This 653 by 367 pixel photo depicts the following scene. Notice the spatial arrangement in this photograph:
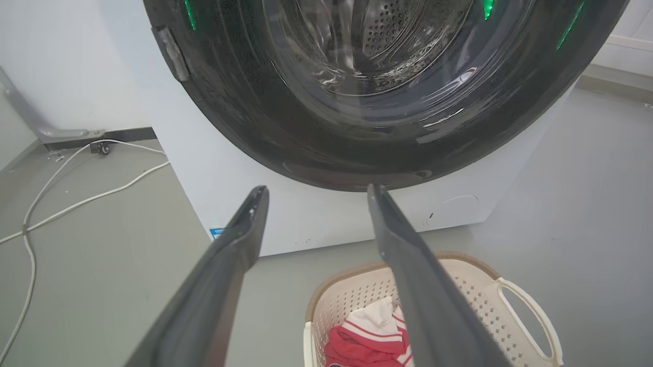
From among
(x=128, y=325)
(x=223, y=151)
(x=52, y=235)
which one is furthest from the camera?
(x=52, y=235)

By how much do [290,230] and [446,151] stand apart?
30.9cm

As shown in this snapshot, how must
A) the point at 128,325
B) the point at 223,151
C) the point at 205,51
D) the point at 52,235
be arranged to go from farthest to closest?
the point at 52,235, the point at 128,325, the point at 223,151, the point at 205,51

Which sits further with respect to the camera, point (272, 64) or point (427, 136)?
point (427, 136)

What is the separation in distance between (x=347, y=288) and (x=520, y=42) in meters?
0.410

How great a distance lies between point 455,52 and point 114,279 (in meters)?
0.779

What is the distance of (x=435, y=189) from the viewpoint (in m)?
0.477

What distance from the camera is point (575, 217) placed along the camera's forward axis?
0.619 metres

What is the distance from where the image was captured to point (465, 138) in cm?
36.3

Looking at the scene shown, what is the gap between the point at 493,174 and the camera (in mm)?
476

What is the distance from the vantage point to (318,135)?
0.338 metres

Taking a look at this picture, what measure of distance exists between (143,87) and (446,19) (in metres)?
0.375

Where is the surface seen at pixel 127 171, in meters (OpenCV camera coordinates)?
(-0.652, -0.014, 0.811)

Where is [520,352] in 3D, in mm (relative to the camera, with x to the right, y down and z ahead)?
(265, 243, 328)

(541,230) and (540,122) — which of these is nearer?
(540,122)

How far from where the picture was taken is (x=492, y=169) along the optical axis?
0.466 metres

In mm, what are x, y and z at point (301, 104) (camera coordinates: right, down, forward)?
(-31, -91, 319)

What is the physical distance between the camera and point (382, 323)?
1.367ft

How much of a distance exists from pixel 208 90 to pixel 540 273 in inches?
27.39

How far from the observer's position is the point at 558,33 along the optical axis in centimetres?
27.8

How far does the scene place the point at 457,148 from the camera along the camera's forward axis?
0.370 meters

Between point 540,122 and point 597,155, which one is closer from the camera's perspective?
point 540,122

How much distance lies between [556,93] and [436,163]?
0.173 metres
